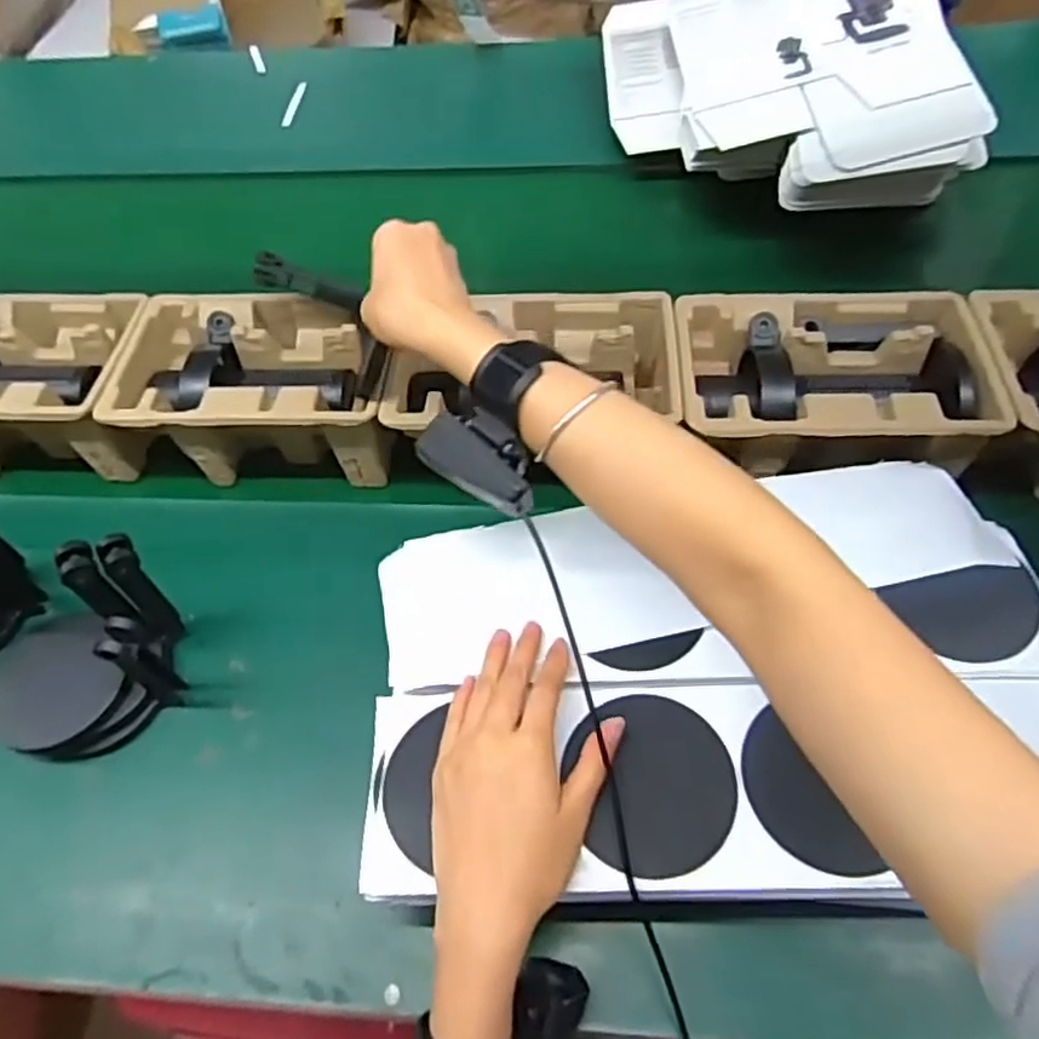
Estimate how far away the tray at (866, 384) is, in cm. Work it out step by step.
Opposite edges: (680, 390), (1008, 390)
Physical size ≈ 25.9 cm
Size in the image = 1008 − 680 = 328 px
Focal length ≈ 770 px
Depth = focal length × physical size / size in the image = 770 × 25.9 / 328 = 60.8 cm
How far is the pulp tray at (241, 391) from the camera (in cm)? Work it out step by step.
Opposite edges: (100, 391), (382, 389)
Physical size ≈ 24.7 cm
Size in the image = √((382 − 100)² + (391 − 389)²) = 282 px
Depth = focal length × physical size / size in the image = 770 × 24.7 / 282 = 67.4 cm
